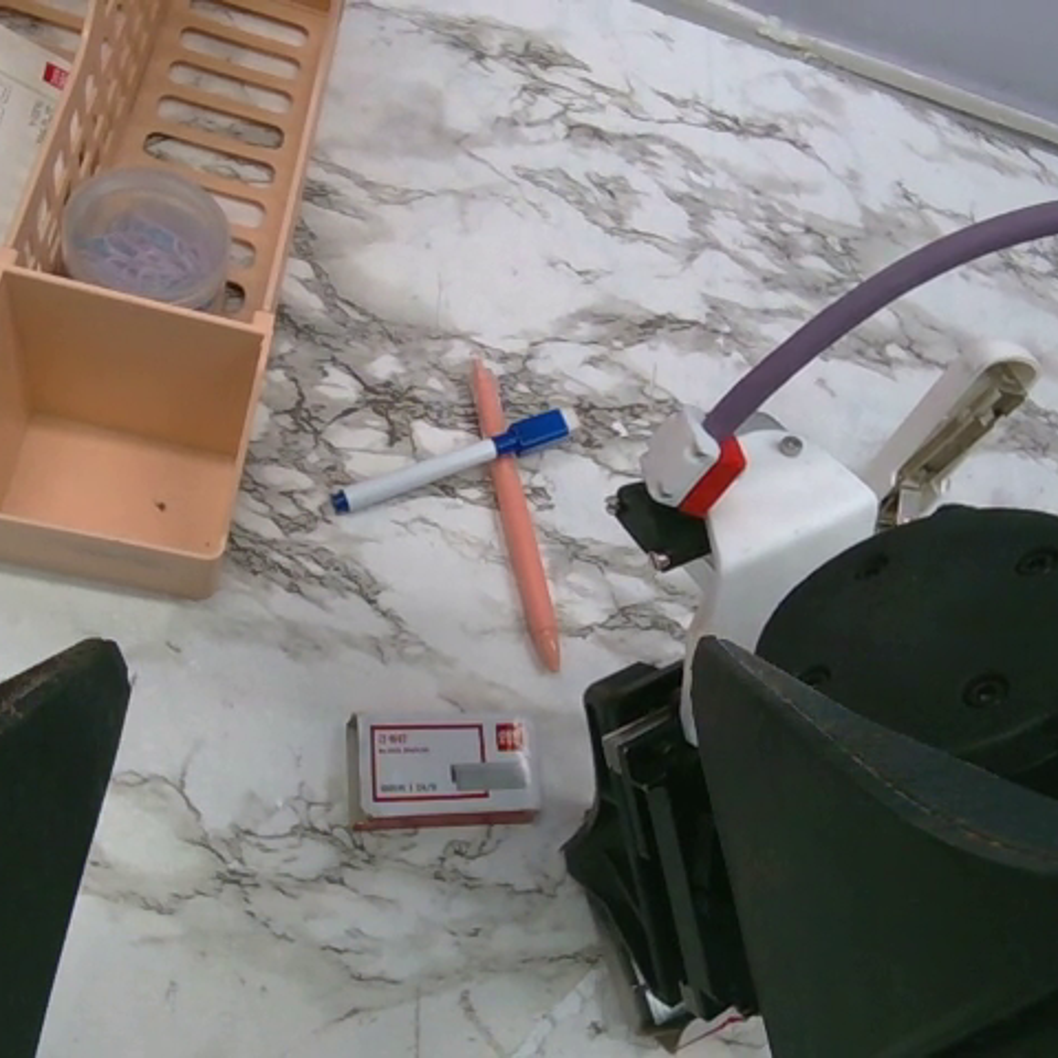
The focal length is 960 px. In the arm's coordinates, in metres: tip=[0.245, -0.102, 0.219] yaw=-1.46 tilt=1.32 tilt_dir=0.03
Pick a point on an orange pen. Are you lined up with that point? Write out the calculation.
Orange pen: at (510, 501)
Going straight down, the gripper lands at: (249, 840)
Gap right in the picture ≈ 0.095 m
Gap up in the picture ≈ 0.138 m
Picture right, in the arm's axes = (cos(yaw), sin(yaw)) = (cos(-1.46), sin(-1.46)) = (0.111, -0.994)
Picture up, in the arm's axes = (-sin(yaw), cos(yaw)) = (0.994, 0.111)
Move = gap right × picture right + gap up × picture up = 0.095 × (0.111, -0.994) + 0.138 × (0.994, 0.111) = (0.148, -0.079) m
Goal = tip + move = (0.245, -0.102) + (0.148, -0.079) = (0.393, -0.181) m
Length of the move = √(0.148² + (-0.079)²) = 0.168 m
Lined up (within 0.02 m)? 0.168 ≥ 0.02, so no
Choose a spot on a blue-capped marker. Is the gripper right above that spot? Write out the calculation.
Blue-capped marker: at (536, 430)
Going straight down, the gripper lands at: (249, 840)
Gap right in the picture ≈ 0.102 m
Gap up in the picture ≈ 0.165 m
Picture right, in the arm's axes = (cos(yaw), sin(yaw)) = (cos(-1.46), sin(-1.46)) = (0.111, -0.994)
Picture up, in the arm's axes = (-sin(yaw), cos(yaw)) = (0.994, 0.111)
Move = gap right × picture right + gap up × picture up = 0.102 × (0.111, -0.994) + 0.165 × (0.994, 0.111) = (0.175, -0.083) m
Goal = tip + move = (0.245, -0.102) + (0.175, -0.083) = (0.420, -0.185) m
Length of the move = √(0.175² + (-0.083)²) = 0.194 m
Lined up (within 0.02 m)? 0.194 ≥ 0.02, so no
